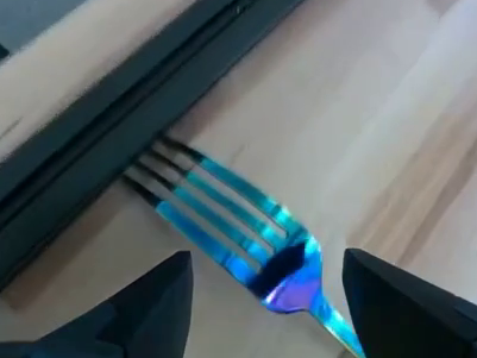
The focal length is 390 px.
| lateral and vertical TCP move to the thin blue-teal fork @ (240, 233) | left 0.3 inches, up 0.4 inches |
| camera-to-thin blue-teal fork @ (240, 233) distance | 4.2 inches |
